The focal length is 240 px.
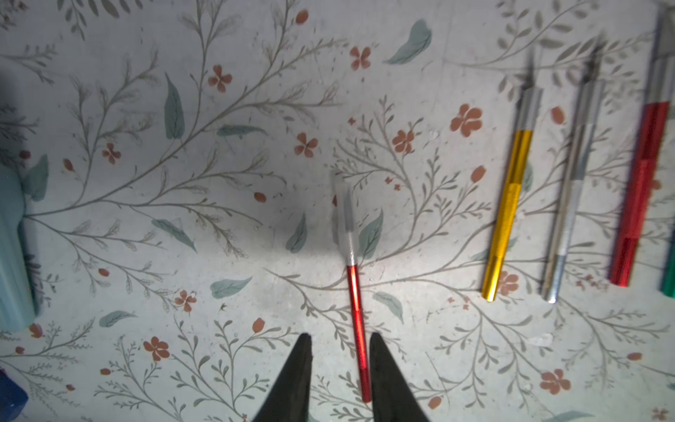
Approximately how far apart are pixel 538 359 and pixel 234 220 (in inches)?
8.40

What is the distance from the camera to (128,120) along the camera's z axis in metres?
0.148

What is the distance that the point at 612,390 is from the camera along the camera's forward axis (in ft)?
0.496

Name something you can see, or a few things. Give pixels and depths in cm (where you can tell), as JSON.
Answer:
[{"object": "clear protective cap", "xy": [343, 215]}, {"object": "thin red carving knife", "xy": [355, 317], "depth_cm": 15.1}]

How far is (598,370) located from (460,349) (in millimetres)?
87

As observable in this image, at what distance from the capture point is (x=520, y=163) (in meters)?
0.128

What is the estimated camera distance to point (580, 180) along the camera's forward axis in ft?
0.416

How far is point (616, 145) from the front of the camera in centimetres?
12.8

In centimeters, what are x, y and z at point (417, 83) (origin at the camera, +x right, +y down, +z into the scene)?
(4.5, -6.6, 13.1)

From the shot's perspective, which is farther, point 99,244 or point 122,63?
point 99,244

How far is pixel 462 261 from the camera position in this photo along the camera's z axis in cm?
14.5

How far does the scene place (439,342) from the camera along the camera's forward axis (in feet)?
0.509

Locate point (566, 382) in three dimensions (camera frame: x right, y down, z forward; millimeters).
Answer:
(149, 104, 153)

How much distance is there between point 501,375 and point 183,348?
222 millimetres

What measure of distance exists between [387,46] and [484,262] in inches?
5.14

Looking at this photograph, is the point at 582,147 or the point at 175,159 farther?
the point at 175,159

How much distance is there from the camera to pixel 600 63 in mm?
123
